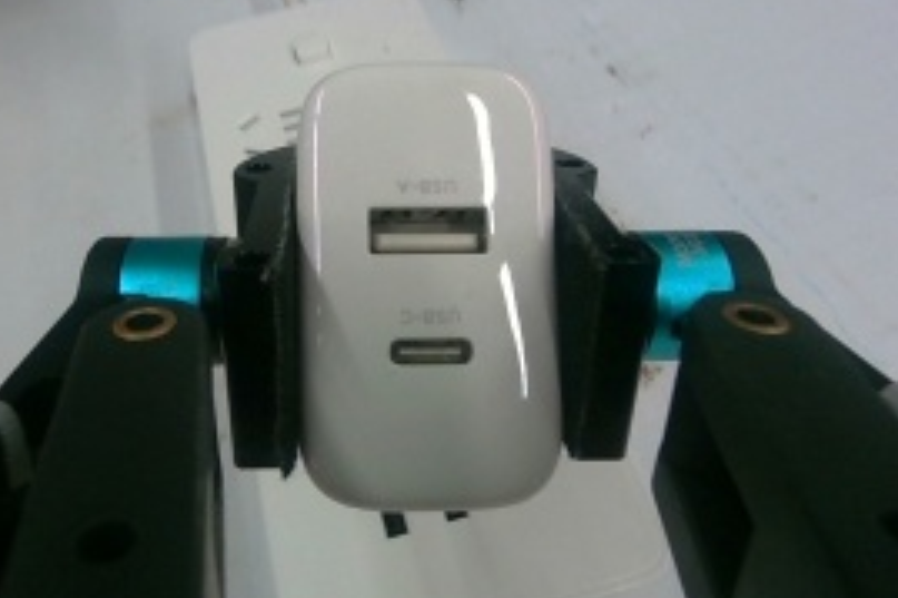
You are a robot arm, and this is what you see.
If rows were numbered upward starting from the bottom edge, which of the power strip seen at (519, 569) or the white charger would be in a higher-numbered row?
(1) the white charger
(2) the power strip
(1) the white charger
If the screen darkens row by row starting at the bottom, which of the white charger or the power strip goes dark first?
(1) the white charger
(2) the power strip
(2) the power strip
